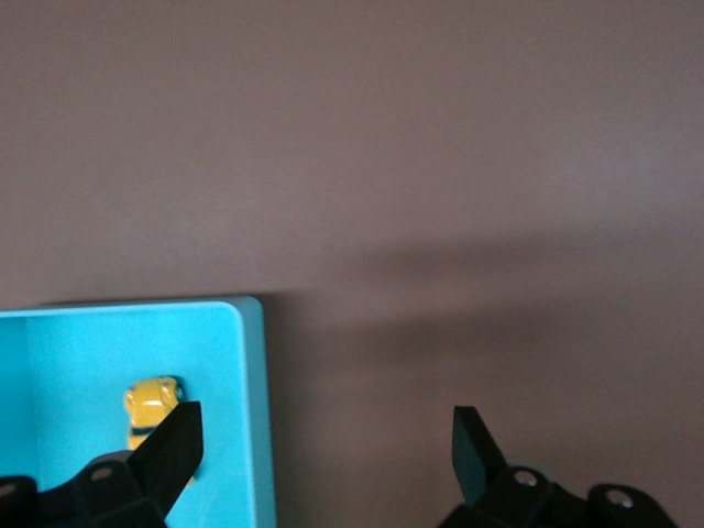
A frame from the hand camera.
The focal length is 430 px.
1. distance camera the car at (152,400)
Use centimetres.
37.5 cm
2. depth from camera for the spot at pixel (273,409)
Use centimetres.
39.7 cm
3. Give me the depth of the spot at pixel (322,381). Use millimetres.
395 mm
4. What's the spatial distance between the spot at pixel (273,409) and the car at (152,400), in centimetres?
10.7 cm
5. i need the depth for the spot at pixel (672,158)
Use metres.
0.381 m
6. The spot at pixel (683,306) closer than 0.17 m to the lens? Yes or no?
no
